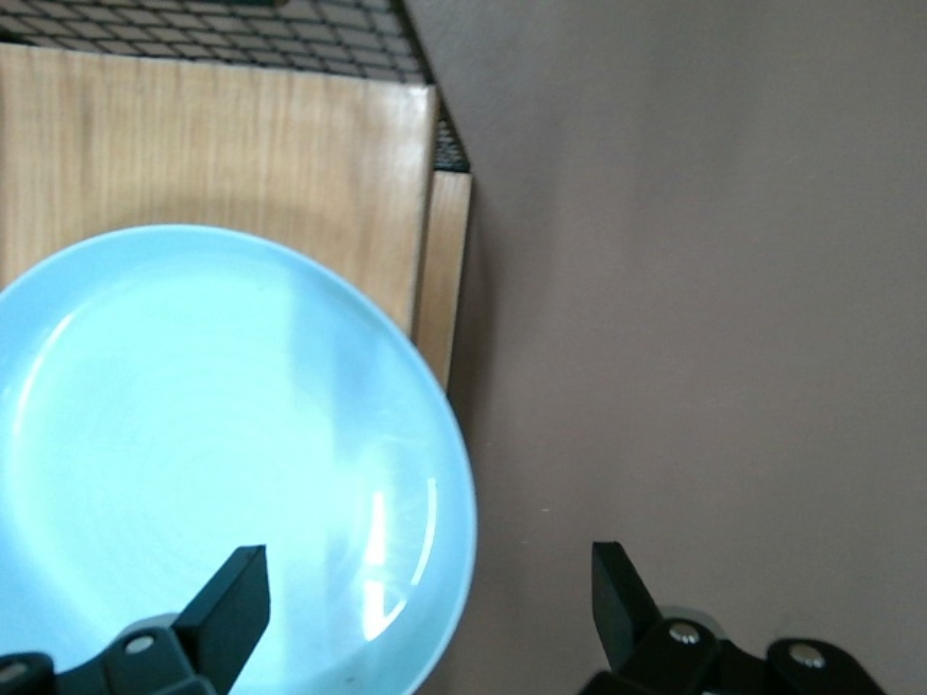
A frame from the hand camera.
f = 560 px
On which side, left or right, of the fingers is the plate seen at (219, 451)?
left
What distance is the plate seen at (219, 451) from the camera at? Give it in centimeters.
18.2
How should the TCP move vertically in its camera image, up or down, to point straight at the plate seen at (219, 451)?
up
